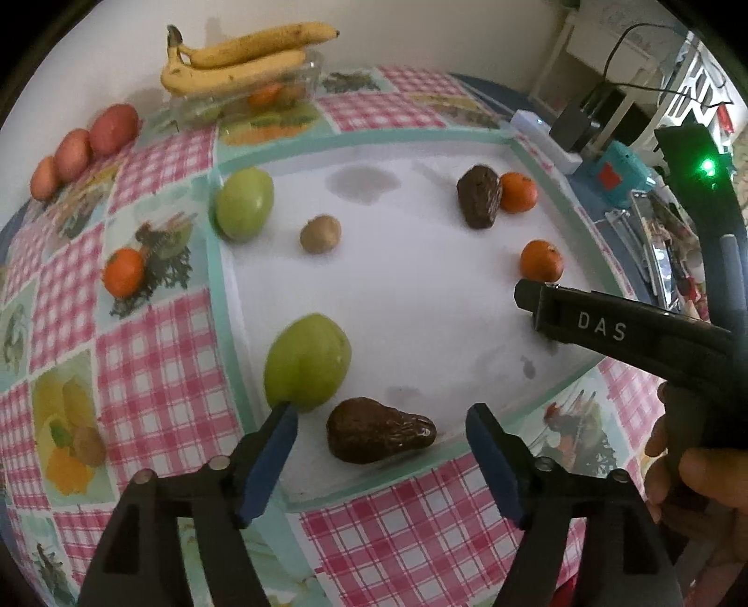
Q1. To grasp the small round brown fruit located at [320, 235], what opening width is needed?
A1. 0.03 metres.

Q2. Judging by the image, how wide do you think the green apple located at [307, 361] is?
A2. 0.04 metres.

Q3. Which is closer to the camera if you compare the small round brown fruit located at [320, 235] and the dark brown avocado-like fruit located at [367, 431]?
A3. The dark brown avocado-like fruit.

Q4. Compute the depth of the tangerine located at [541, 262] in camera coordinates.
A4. 0.18 metres.

